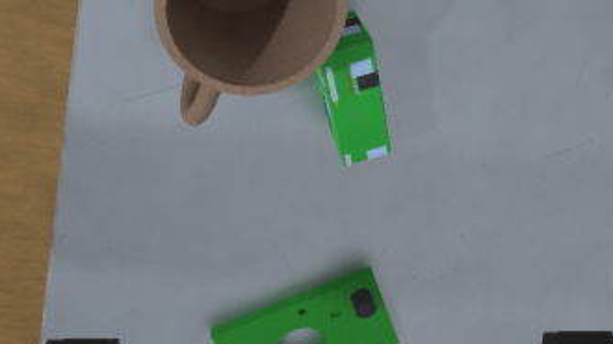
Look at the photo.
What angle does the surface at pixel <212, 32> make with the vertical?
roughly 5°

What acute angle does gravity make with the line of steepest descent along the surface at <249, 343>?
roughly 90°

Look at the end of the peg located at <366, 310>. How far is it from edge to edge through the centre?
roughly 1.6cm

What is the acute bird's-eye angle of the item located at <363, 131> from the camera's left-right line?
roughly 78°

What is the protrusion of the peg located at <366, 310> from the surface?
roughly 1.4cm

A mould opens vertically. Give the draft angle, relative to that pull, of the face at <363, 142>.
roughly 90°

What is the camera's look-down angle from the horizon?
roughly 52°

